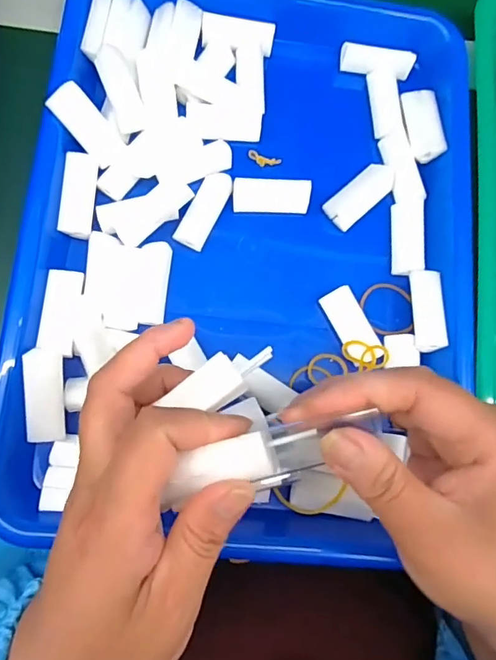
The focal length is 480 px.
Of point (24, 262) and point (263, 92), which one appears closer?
point (24, 262)

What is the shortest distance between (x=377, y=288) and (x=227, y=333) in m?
0.10

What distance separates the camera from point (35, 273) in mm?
248

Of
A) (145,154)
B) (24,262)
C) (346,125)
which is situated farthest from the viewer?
(346,125)

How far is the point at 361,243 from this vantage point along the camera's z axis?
0.30 m

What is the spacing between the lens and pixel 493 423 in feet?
0.56

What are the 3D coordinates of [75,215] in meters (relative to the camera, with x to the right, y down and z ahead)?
(-0.096, -0.064, 0.265)

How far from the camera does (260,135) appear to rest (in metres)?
0.30

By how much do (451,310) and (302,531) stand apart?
0.15m

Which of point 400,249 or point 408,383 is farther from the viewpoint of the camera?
point 400,249

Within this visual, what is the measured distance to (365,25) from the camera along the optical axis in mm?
310

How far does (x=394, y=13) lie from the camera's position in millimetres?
305

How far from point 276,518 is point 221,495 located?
4.00 inches

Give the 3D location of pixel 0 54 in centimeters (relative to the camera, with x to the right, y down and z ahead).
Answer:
(-15.3, -17.0, 28.9)

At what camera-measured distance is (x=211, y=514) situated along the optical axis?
174 mm

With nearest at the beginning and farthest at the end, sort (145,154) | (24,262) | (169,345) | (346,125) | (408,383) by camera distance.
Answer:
1. (408,383)
2. (169,345)
3. (24,262)
4. (145,154)
5. (346,125)

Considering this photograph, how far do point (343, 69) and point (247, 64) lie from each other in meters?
0.07

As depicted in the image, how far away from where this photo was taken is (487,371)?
26.9cm

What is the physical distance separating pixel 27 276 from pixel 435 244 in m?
0.23

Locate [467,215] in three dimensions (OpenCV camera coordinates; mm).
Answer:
(129, -68, 282)

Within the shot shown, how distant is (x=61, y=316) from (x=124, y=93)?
0.446 ft

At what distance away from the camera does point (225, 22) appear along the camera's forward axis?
0.978ft

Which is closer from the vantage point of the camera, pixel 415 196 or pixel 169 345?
pixel 169 345
